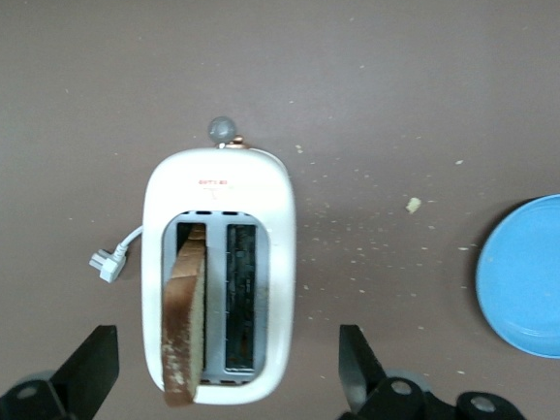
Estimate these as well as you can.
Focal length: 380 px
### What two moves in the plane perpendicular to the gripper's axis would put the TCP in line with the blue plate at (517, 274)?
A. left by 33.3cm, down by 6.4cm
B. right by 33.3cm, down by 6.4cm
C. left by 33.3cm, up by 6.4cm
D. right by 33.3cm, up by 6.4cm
B

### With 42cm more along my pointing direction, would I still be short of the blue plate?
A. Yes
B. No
B

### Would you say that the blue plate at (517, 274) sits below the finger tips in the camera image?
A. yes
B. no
B

